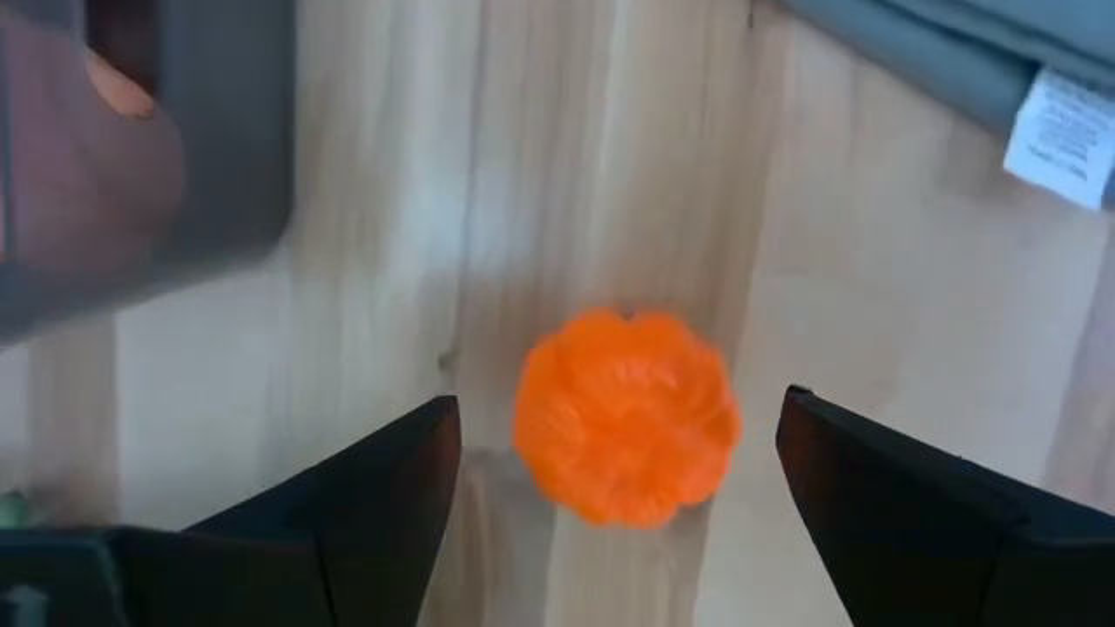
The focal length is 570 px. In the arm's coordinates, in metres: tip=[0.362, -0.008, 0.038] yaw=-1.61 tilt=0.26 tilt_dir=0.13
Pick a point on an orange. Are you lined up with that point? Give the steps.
Orange: pixel (629, 418)
Where the gripper would land: (614, 410)
Gap right in the image ≈ 0.003 m
Gap up in the image ≈ -0.002 m
Image right, in the arm's axes = (cos(yaw), sin(yaw)) = (cos(-1.61), sin(-1.61)) = (-0.039, -0.999)
Image up, in the arm's axes = (-sin(yaw), cos(yaw)) = (0.999, -0.039)
Move = gap right * image right + gap up * image up = 0.003 * (-0.039, -0.999) + (-0.002) * (0.999, -0.039) = (-0.002, -0.003) m
Target = tip + move = (0.362, -0.008) + (-0.002, -0.003) = (0.360, -0.011) m
Distance to move = sqrt((-0.002)^2 + (-0.003)^2) = 0.004 m
Lined up (within 0.02 m)? 0.004 < 0.02, so yes
